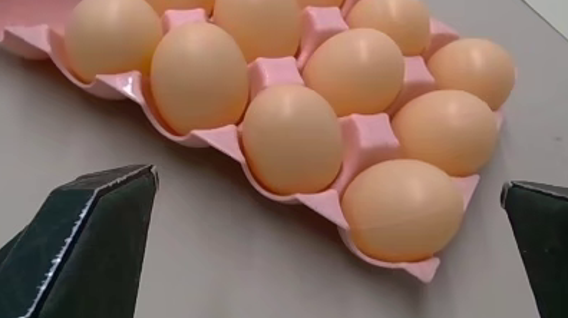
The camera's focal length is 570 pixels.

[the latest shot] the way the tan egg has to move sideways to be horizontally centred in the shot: left.
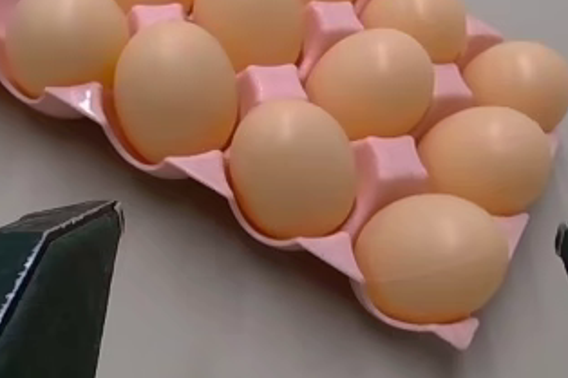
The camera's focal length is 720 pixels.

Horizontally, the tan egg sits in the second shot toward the right.
